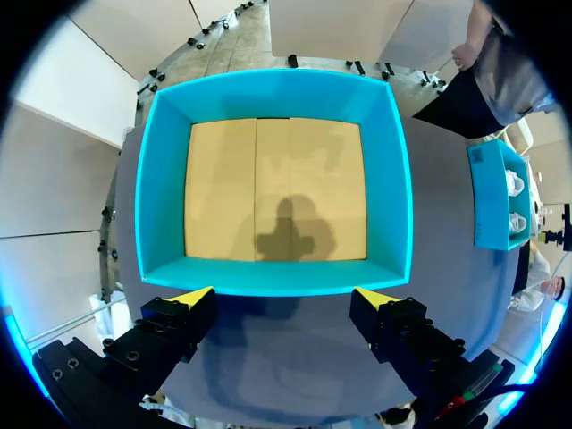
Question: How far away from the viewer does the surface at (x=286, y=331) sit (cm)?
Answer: 34.4 centimeters.

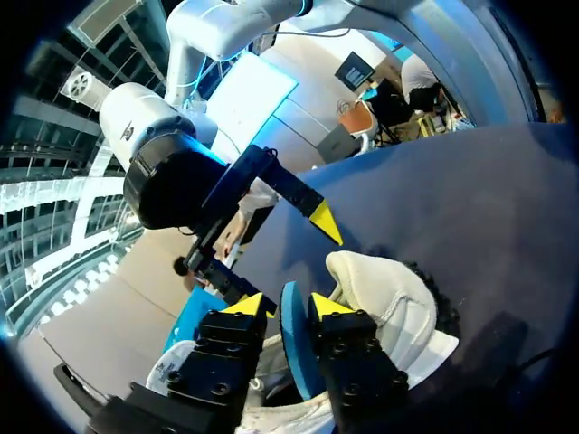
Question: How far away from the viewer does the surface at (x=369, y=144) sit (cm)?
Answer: 131.2 centimeters.

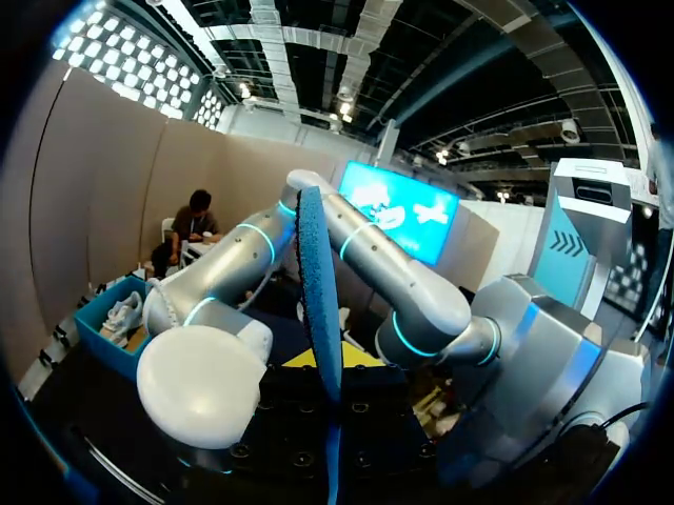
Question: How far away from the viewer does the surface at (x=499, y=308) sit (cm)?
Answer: 43.1 centimeters.

